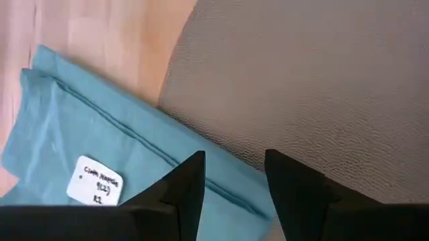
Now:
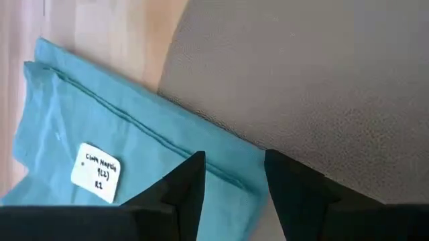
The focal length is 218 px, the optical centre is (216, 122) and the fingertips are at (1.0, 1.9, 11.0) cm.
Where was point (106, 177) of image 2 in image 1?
[107, 191]
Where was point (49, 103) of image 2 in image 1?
[46, 113]
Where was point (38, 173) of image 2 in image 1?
[30, 184]
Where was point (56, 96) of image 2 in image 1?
[55, 106]
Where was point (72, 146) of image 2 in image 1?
[69, 158]
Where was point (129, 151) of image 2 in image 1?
[132, 167]
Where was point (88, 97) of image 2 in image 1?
[89, 108]
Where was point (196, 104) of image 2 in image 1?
[197, 119]
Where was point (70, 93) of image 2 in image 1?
[70, 103]
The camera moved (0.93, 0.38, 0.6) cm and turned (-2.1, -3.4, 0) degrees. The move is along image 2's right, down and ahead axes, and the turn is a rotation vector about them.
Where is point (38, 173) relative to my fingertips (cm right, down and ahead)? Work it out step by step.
Same point in image 1: (30, 184)
Lens distortion: small
With the camera's turn undone = (30, 184) rotated by (2.1, 3.4, 0) degrees = (53, 173)
Parallax in x = 53 - 38 = 15 px
Pixels from centre = 53 - 216 = -163 px
Depth = (focal length · move right - pixels from centre · move ahead) / parallax = (218 · 0.93 - (-163) · 0.6) / 15 = (202.74 - (-97.8)) / 15 = 300.54 / 15 = 20.0 cm
Right of the camera ≈ -16.6 cm
Down from the camera ≈ 4.7 cm
Offset = (right, down, depth) - fingertips = (-16.6, 4.7, 20.0) - (1.0, 1.9, 11.0) = (-17.6, 2.8, 9.0) cm
Would closing now pinch that exact spot? no
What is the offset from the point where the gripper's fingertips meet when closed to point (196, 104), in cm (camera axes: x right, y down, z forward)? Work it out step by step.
Same point in image 1: (197, 119)
Lens distortion: small
With the camera's turn undone = (197, 119) rotated by (2.1, 3.4, 0) degrees = (210, 111)
Parallax in x = 210 - 196 = 14 px
Pixels from centre = 210 - 216 = -6 px
Depth = (focal length · move right - pixels from centre · move ahead) / parallax = (218 · 0.93 - (-6) · 0.6) / 14 = (202.74 - (-3.6)) / 14 = 206.34 / 14 = 14.7 cm
Right of the camera = (x - centre x) · depth / focal length = (196 - 216) · 14.7 / 218 = -1.3 cm
Down from the camera = (y - centre y) · depth / focal length = (104 - 122) · 14.7 / 218 = -1.2 cm
Offset = (right, down, depth) - fingertips = (-1.3, -1.2, 14.7) - (1.0, 1.9, 11.0) = (-2.3, -3.1, 3.7) cm
Would closing now pinch that exact spot? no
